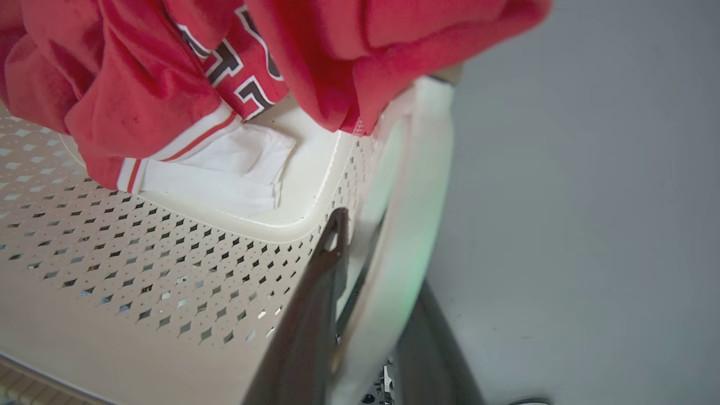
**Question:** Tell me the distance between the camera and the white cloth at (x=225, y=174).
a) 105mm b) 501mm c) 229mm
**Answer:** c)

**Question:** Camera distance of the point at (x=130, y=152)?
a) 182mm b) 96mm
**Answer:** a)

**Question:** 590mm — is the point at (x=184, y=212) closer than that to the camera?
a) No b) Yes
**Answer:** b)

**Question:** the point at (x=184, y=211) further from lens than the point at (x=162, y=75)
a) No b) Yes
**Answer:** b)

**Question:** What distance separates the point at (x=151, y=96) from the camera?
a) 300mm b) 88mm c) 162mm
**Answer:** c)

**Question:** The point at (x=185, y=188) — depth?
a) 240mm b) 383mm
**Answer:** a)

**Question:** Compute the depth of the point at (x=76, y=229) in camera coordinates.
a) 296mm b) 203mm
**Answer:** b)

